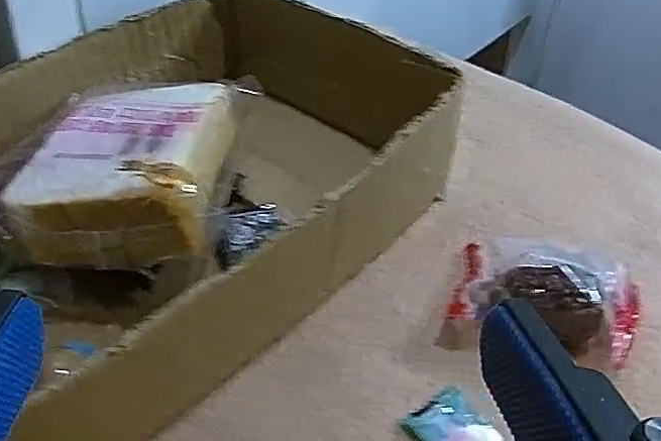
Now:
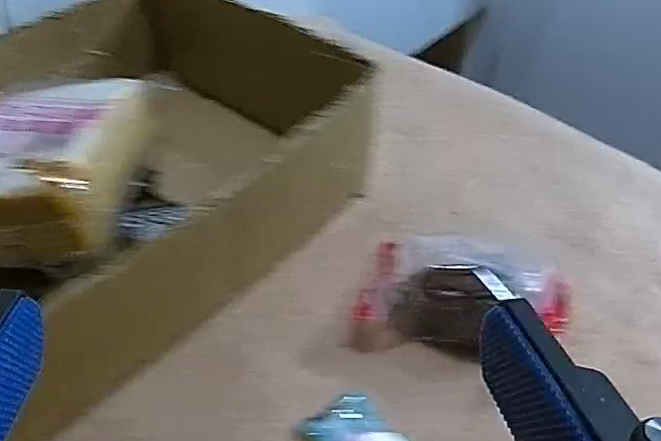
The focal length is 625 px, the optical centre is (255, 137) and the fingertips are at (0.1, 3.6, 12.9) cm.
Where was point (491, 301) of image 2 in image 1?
[576, 298]
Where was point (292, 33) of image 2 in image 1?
[377, 41]
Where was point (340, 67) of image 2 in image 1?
[429, 75]
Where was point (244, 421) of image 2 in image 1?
[347, 417]
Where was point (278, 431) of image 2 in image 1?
[381, 426]
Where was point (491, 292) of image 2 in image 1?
[578, 289]
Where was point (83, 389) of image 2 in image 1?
[188, 389]
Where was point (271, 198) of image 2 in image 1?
[369, 200]
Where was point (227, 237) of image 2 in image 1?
[329, 239]
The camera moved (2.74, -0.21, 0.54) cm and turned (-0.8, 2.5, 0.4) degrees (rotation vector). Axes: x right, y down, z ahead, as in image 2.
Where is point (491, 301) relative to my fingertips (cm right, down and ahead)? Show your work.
Match in image 1: (576, 298)
Lens distortion: too large to triangulate
Depth ≈ 21.1 cm
Right of the camera ≈ 8.6 cm
Down from the camera ≈ 6.0 cm
Offset = (right, down, depth) - fingertips = (8.6, 6.0, 21.1) - (0.1, 3.6, 12.9) = (8.5, 2.4, 8.2) cm
Between the fingers? no
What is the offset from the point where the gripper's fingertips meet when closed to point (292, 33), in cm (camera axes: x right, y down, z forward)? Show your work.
Match in image 1: (377, 41)
Lens distortion: small
Without the rotation = (377, 41) rotated by (0.8, -2.5, -0.4) degrees = (348, 32)
Disparity in x = 348 - 292 = 56 px
Pixels from centre = 348 - 255 = 93 px
Depth = (focal length × move right - pixels from centre × move ahead) / disparity = (625 × 2.74 - 93 × 0.54) / 56 = (1712.5 - 50.22) / 56 = 1662.28 / 56 = 29.7 cm
Right of the camera = (x - centre x) × depth / focal length = (292 - 255) × 29.7 / 625 = 1.8 cm
Down from the camera = (y - centre y) × depth / focal length = (33 - 137) × 29.7 / 625 = -4.9 cm
Offset = (right, down, depth) - fingertips = (1.8, -4.9, 29.7) - (0.1, 3.6, 12.9) = (1.7, -8.5, 16.8) cm
Between the fingers? no
